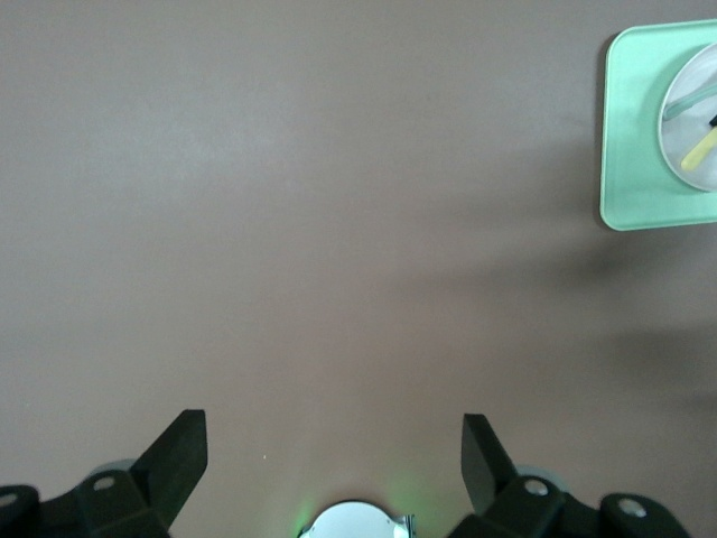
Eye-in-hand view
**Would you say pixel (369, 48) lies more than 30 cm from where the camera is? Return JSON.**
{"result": true}

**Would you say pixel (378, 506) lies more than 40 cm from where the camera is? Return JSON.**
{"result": true}

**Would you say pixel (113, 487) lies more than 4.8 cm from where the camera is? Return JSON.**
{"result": true}

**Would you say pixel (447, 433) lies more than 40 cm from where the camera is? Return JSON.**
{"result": true}

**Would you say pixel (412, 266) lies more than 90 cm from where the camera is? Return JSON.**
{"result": false}

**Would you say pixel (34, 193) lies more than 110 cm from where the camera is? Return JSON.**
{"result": false}

